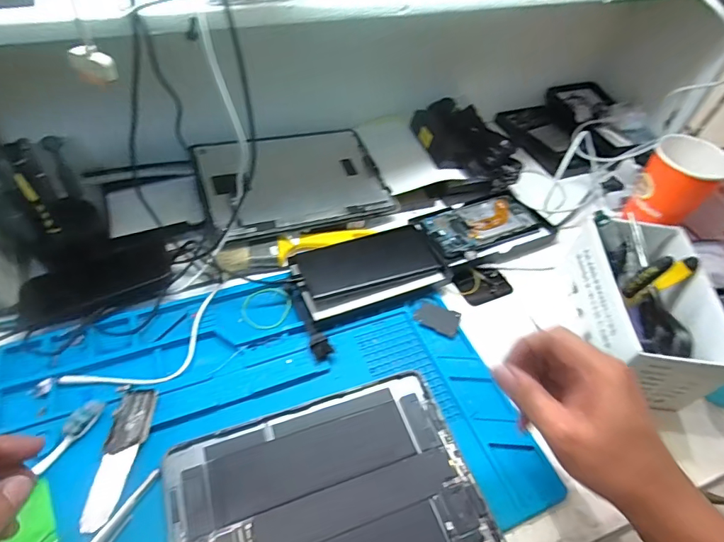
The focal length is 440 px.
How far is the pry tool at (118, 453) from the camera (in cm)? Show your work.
Edge pixels: (141, 388), (95, 532)
Real span across the view: about 12.8 cm
Apparent span = sqrt((141 - 95)^2 + (532 - 388)^2) = 151 px
Distance = focal length * real span / apparent span = 440 * 12.8 / 151 = 37.3 cm
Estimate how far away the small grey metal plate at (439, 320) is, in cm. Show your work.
Edge pixels: (414, 311), (458, 329)
Real span across the view: about 5.3 cm
Apparent span = sqrt((458 - 414)^2 + (329 - 311)^2) = 48 px
Distance = focal length * real span / apparent span = 440 * 5.3 / 48 = 48.6 cm
